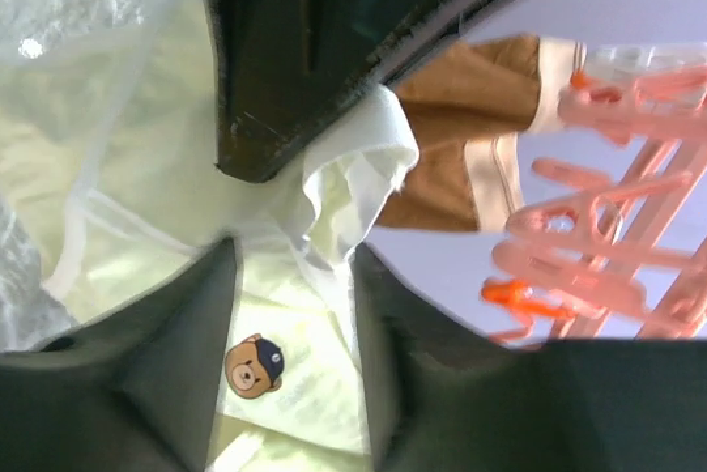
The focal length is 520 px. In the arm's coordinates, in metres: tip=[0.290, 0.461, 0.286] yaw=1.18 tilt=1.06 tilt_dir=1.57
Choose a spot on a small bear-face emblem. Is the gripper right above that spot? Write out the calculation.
Small bear-face emblem: pixel (251, 365)
Going straight down, the gripper lands: left of the picture
Offset right in the picture ≈ 0.000 m
Offset up in the picture ≈ -0.061 m
Picture right, in the arm's axes = (cos(yaw), sin(yaw)) = (cos(1.18), sin(1.18)) = (0.381, 0.925)
Picture up, in the arm's axes = (-sin(yaw), cos(yaw)) = (-0.925, 0.381)
Move = offset right * picture right + offset up * picture up = 0.000 * (0.381, 0.925) + (-0.061) * (-0.925, 0.381) = (0.056, -0.023) m
Goal = tip + move = (0.290, 0.461) + (0.056, -0.023) = (0.346, 0.438) m
Length of the move = sqrt(0.056^2 + (-0.023)^2) = 0.061 m
Lined up (within 0.02 m)? 0.061 >= 0.02, so no
